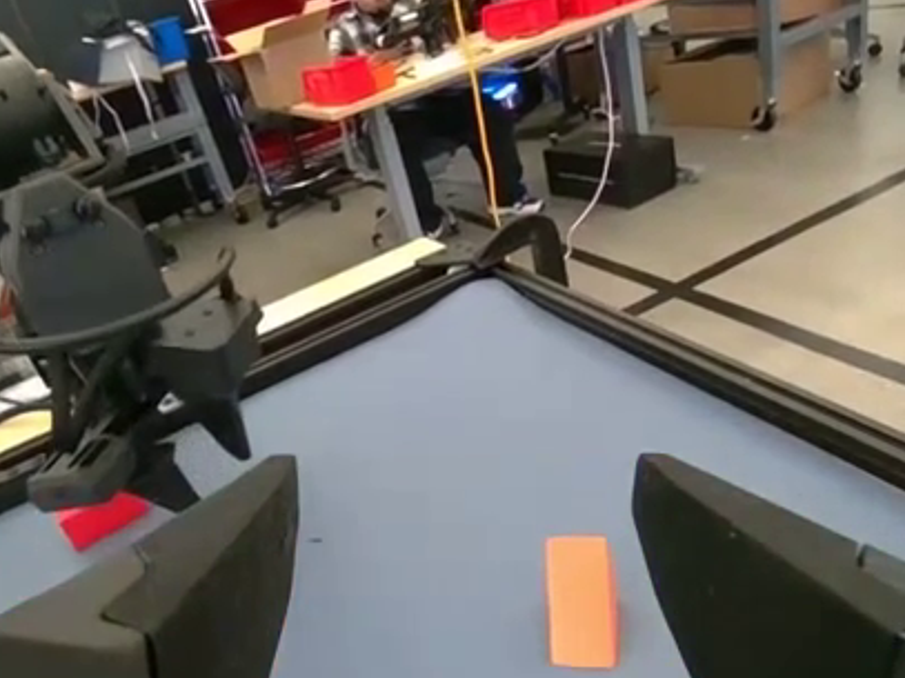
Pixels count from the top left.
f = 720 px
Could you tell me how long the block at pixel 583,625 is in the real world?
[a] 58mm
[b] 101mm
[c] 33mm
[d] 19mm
a
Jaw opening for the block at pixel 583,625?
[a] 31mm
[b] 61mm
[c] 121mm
a
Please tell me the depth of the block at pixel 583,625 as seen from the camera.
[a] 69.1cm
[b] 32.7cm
b
